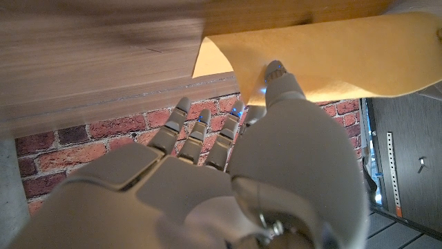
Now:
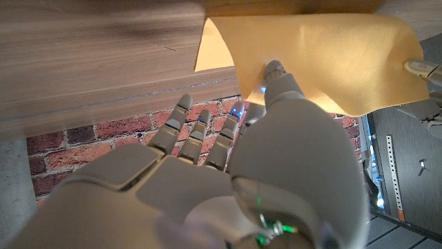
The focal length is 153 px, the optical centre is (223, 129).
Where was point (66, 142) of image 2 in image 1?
[58, 143]
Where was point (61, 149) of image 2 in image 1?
[52, 150]
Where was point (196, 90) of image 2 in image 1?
[191, 90]
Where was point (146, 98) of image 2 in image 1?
[137, 99]
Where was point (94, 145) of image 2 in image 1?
[88, 145]
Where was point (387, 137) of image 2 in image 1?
[388, 134]
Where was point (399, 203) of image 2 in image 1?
[397, 200]
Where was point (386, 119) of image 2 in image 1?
[387, 116]
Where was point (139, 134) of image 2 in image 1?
[134, 134]
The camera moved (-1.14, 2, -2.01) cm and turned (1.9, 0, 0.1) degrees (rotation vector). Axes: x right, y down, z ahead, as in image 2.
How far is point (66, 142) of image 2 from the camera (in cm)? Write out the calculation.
In image 1: (58, 143)
Lens distortion: small
Without the rotation = (58, 143) rotated by (-1.9, 0, -0.1) degrees = (57, 148)
Parallax in x = 57 - 66 = -9 px, too small to triangulate
Estimated depth ≈ 56.6 cm
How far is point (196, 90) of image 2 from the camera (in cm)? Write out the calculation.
In image 1: (191, 90)
Lens distortion: small
Without the rotation = (191, 90) rotated by (-1.9, 0, -0.1) degrees = (191, 95)
Parallax in x = 191 - 196 = -5 px, too small to triangulate
Estimated depth ≈ 46.3 cm
